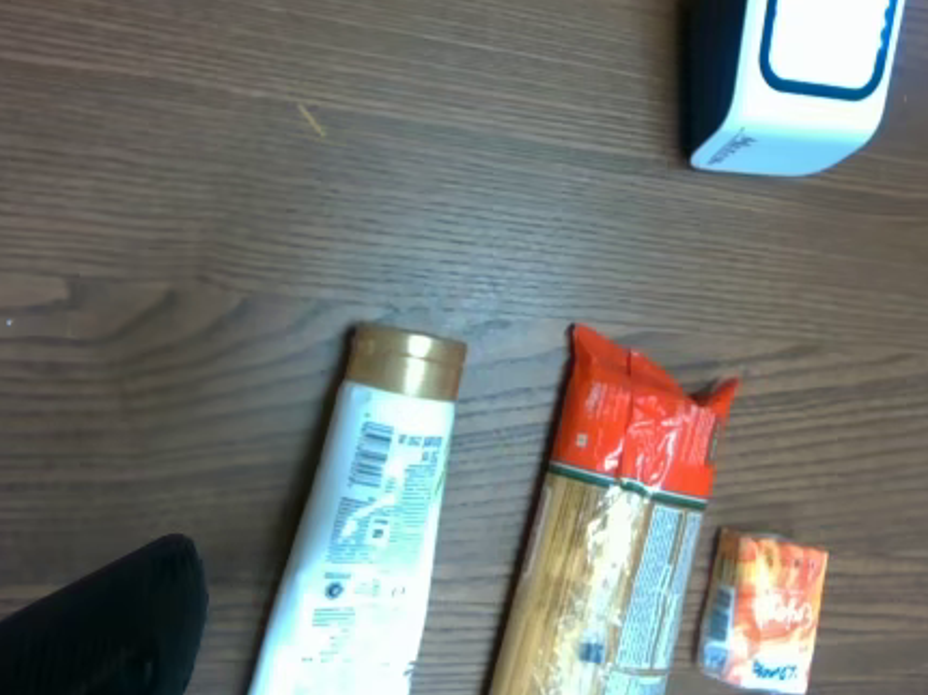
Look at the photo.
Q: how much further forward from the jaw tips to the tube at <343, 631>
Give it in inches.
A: Roughly 5.1 inches.
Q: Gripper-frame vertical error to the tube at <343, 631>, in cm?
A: Shift 16.4 centimetres down.
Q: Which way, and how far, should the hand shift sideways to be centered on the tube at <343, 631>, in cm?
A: 9.0 centimetres left, more or less.
